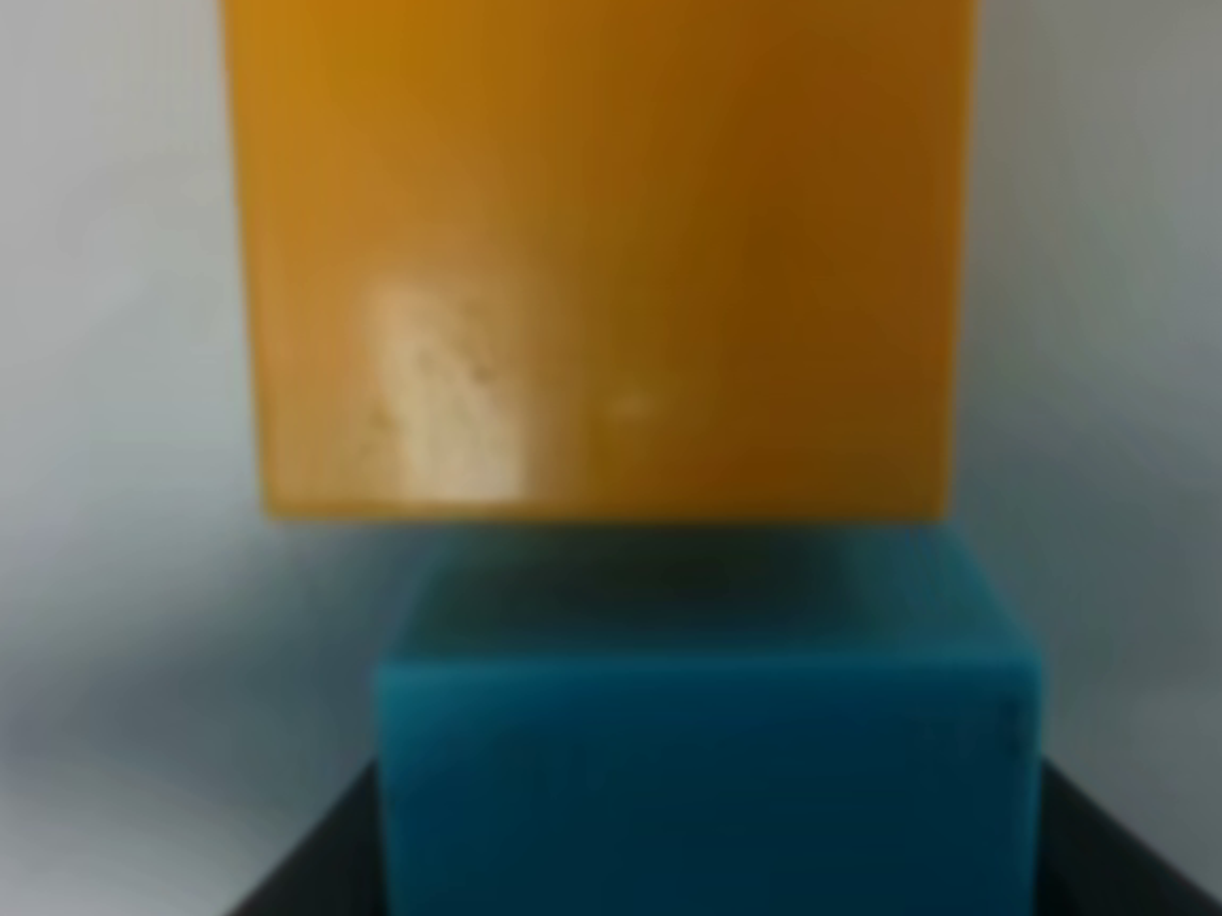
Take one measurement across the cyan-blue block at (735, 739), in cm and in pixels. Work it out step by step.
Actual size ≈ 4.2 cm
Opposite edges: (377, 739), (1038, 739)
Apparent size = 1038 - 377 = 661 px
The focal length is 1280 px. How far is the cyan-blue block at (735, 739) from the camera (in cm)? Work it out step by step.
Depth = focal length · actual size / apparent size = 1280 · 4.2 / 661 = 8.1 cm
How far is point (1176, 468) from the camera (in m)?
0.115
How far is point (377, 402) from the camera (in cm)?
7.5
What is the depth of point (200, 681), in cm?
11.9
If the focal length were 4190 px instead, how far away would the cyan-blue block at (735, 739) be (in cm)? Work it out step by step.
Depth = focal length · actual size / apparent size = 4190 · 4.2 / 661 = 26.6 cm
